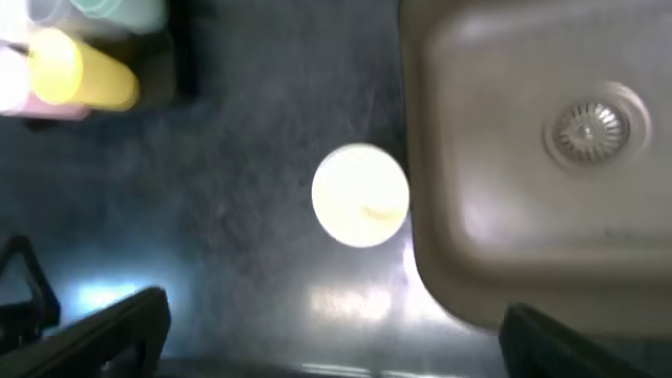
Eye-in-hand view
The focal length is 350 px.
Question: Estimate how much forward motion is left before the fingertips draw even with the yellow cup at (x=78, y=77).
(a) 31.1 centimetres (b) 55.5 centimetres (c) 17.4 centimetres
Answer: (a)

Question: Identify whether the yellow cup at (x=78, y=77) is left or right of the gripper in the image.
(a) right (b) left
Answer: (b)

